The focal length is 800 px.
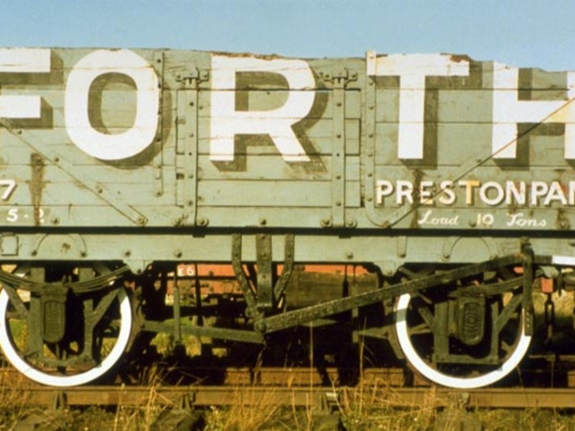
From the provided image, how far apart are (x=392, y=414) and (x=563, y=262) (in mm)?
1756

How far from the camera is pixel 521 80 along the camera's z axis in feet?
20.4

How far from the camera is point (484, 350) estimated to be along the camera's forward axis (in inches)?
258

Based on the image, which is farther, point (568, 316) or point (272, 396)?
point (568, 316)

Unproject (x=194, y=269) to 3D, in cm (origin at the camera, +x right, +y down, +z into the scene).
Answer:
(-96, 56, 818)

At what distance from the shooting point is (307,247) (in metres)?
6.21

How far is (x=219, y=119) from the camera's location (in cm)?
615

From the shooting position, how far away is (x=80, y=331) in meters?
6.38

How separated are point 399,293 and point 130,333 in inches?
85.1

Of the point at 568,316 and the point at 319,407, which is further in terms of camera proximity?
the point at 568,316

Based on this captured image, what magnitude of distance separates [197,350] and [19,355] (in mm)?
3167

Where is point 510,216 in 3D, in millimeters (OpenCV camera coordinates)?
(1722, 5, 6175)

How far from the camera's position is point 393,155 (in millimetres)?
6177

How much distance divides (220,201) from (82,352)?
5.32 feet

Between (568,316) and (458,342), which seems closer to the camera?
(458,342)

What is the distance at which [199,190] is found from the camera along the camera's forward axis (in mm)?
6126

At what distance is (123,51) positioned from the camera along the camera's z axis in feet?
20.2

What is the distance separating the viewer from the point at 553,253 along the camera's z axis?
630 centimetres

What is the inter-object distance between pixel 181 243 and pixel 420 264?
1907 mm

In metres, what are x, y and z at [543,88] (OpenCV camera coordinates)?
(1.99, -0.98, 6.22)

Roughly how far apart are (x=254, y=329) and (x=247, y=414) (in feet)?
2.70
